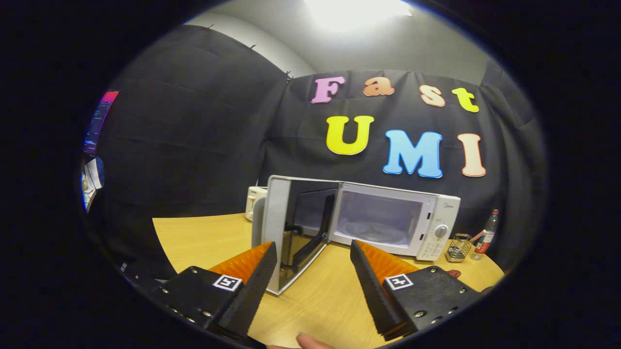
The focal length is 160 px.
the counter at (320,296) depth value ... 20.6 cm.
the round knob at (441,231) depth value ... 30.1 cm.
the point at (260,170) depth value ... 111.1 cm.
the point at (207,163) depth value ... 76.3 cm.
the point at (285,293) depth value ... 20.3 cm.
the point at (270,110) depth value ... 110.3 cm.
